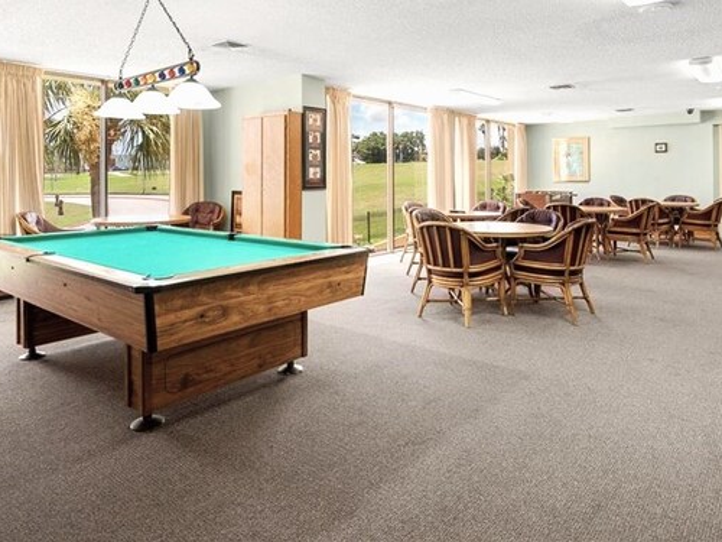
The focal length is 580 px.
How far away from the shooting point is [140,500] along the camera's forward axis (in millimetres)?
2172

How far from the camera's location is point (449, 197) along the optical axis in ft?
36.0

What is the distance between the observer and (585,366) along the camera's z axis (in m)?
3.84

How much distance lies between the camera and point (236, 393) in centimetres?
330

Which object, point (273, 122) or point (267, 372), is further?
point (273, 122)

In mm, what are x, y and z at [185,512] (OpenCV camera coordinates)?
(-642, 881, 2098)

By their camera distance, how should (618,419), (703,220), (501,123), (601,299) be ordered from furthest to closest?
(501,123), (703,220), (601,299), (618,419)

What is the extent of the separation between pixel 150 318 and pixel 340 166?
650 centimetres

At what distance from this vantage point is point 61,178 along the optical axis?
7040mm

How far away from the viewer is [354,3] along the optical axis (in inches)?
176

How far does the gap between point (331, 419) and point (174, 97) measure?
225cm

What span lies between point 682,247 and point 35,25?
1029cm

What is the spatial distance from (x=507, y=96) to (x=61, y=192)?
670cm

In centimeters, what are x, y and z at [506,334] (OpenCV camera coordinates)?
(115, 50, 464)

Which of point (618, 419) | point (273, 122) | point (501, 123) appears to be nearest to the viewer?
point (618, 419)

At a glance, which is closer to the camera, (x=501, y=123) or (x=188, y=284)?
(x=188, y=284)

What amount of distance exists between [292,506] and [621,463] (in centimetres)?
141

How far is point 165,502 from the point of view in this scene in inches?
85.2

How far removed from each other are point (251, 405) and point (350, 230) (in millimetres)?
5675

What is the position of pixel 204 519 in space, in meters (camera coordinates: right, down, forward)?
(-0.56, 0.89, 2.05)

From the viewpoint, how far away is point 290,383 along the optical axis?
3.48 meters

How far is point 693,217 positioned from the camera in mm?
10347

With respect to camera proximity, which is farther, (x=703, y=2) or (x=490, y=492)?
(x=703, y=2)
